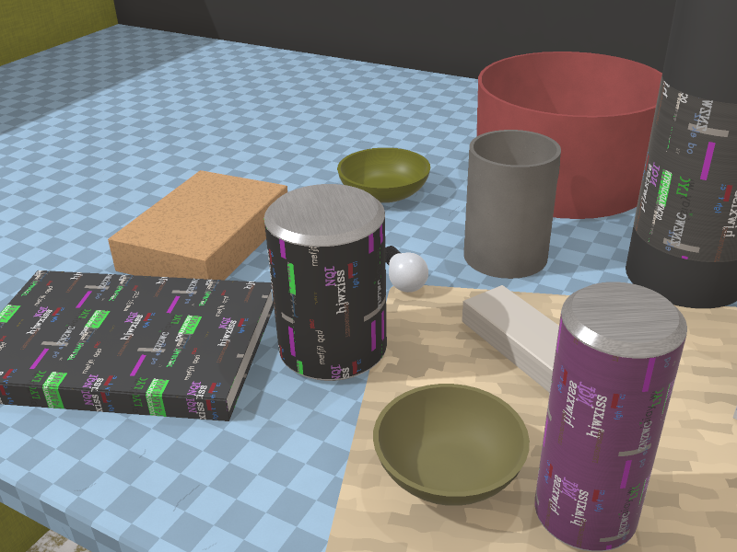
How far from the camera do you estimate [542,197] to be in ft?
1.860

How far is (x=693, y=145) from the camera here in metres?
0.504

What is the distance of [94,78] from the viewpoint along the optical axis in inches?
39.99

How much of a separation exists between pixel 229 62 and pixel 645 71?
1.872 feet

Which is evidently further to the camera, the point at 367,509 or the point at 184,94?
the point at 184,94

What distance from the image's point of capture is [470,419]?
0.456 m

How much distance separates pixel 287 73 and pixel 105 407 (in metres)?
0.639

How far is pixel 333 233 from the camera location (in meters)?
0.447

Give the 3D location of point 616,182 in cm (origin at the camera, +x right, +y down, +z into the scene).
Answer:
(21.2, -8.0, 66.0)

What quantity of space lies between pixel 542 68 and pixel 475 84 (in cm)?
20.3

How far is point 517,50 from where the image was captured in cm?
93.5

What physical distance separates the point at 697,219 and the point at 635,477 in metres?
0.234

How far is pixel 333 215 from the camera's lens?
0.464m

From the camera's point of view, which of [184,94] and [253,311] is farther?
[184,94]

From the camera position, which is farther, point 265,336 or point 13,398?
point 265,336

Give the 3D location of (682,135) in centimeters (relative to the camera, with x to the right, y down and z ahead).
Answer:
(20.5, -9.2, 50.7)

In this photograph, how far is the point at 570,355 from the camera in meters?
0.337

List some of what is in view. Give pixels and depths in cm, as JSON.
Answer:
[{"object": "can", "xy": [606, 411], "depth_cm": 33.7}, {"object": "mug", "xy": [510, 202], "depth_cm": 56.4}]
